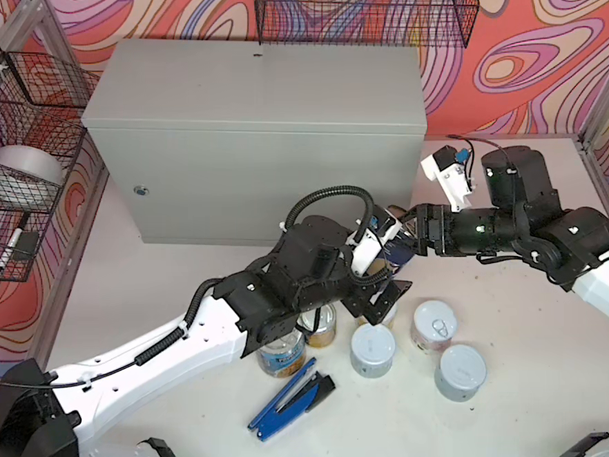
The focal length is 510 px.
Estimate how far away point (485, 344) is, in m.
0.903
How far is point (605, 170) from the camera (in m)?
1.237
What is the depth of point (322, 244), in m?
0.567
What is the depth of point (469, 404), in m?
0.844
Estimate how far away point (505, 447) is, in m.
0.799
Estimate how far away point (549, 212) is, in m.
0.579
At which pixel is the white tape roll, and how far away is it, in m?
(16, 174), 0.698 m
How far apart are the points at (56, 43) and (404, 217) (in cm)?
80.9
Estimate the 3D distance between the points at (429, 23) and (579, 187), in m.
0.517
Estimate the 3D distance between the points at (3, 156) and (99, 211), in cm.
36.9
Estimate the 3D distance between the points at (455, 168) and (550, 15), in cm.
58.5
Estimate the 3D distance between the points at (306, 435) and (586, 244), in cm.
54.2
